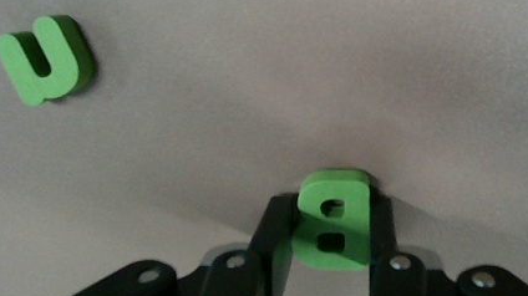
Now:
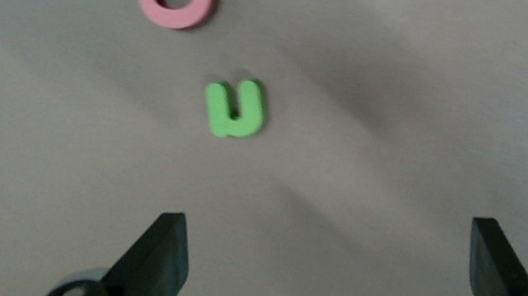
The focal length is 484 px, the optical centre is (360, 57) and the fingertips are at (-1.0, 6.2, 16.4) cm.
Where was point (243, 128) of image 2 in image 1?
[59, 85]
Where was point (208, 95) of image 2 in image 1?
[0, 52]
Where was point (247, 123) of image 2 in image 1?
[61, 77]
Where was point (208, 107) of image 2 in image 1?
[6, 69]
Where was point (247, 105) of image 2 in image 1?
[53, 52]
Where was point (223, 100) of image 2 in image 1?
[24, 54]
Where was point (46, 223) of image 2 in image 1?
out of view
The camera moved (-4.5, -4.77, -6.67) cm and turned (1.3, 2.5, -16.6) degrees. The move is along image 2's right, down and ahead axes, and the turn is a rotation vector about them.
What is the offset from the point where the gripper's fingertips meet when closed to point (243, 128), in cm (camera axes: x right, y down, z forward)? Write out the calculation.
In image 1: (59, 85)
Lens distortion: small
With the camera's turn undone = (59, 85) rotated by (-1.3, -2.5, 16.6) degrees = (32, 4)
Disparity in x = 32 − 243 = -211 px
Pixels from centre = 32 − 360 = -328 px
Depth = (focal length × move right − pixels from centre × move ahead) ÷ disparity = (484 × (-4.5) − (-328) × (-6.67)) ÷ (-211) = (-2178 − 2187.76) ÷ (-211) = -4365.76 ÷ (-211) = 20.7 cm
Right of the camera = (x − centre x) × depth ÷ focal length = (243 − 360) × 20.7 ÷ 484 = -5.0 cm
Down from the camera = (y − centre y) × depth ÷ focal length = (128 − 57) × 20.7 ÷ 484 = 3.0 cm
From the fingertips = (right, down, depth) − fingertips = (-5.0, 3.0, 20.7) − (-1.0, 6.2, 16.4) = (-4.0, -3.2, 4.3) cm
Would closing now pinch that exact spot? no
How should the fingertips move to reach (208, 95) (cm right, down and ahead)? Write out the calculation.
In image 1: (0, 52)
Lens distortion: small
With the camera's turn undone = (0, 52) rotated by (-1.3, -2.5, 16.6) degrees = (-17, -46)
Disparity in x = -17 − 208 = -225 px
Pixels from centre = -17 − 360 = -377 px
Depth = (focal length × move right − pixels from centre × move ahead) ÷ disparity = (484 × (-4.5) − (-377) × (-6.67)) ÷ (-225) = (-2178 − 2514.59) ÷ (-225) = -4692.59 ÷ (-225) = 20.9 cm
Right of the camera = (x − centre x) × depth ÷ focal length = (208 − 360) × 20.9 ÷ 484 = -6.6 cm
Down from the camera = (y − centre y) × depth ÷ focal length = (95 − 57) × 20.9 ÷ 484 = 1.6 cm
From the fingertips = (right, down, depth) − fingertips = (-6.6, 1.6, 20.9) − (-1.0, 6.2, 16.4) = (-5.6, -4.6, 4.5) cm
Would closing now pinch that exact spot? no
